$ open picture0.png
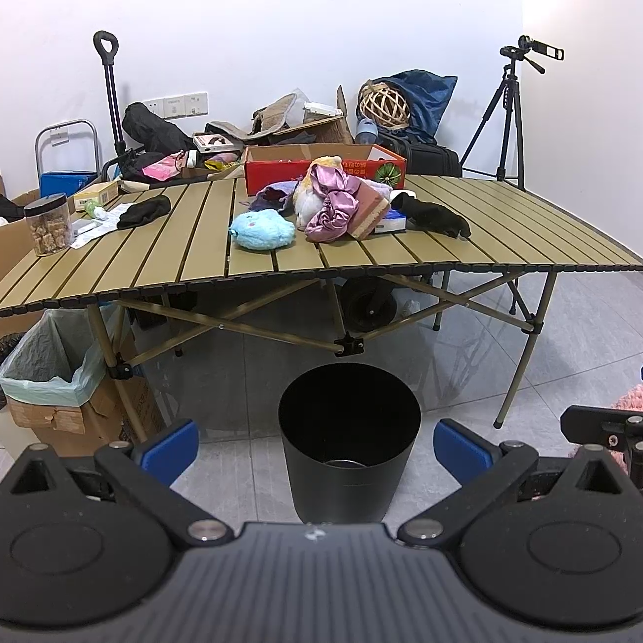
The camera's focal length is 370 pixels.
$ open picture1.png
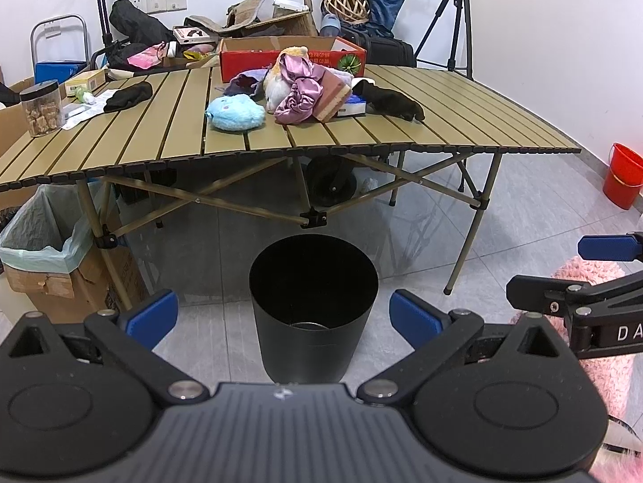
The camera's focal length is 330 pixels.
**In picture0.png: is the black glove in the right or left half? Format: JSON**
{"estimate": "right"}

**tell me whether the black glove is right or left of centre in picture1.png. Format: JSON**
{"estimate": "left"}

